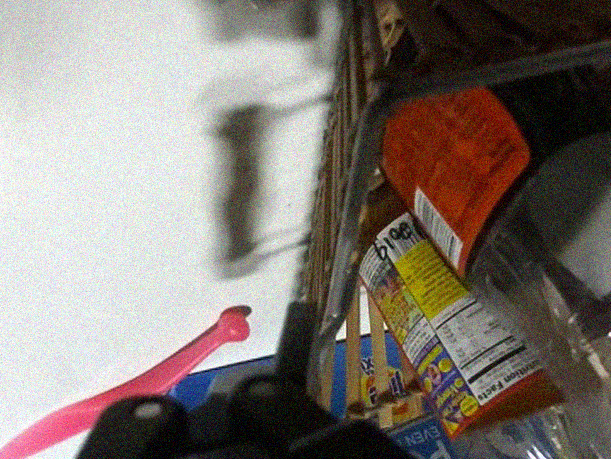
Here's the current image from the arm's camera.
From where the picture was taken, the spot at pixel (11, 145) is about 9.6 inches away.
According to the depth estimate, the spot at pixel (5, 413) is 15.0 inches from the camera.
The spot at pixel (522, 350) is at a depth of 10.4 inches.
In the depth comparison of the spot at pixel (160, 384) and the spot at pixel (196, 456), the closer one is the spot at pixel (196, 456).
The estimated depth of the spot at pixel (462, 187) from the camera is 9.5 inches.
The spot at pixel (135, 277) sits 12.7 inches from the camera.
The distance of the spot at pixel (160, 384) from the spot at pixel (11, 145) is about 7.5 inches.
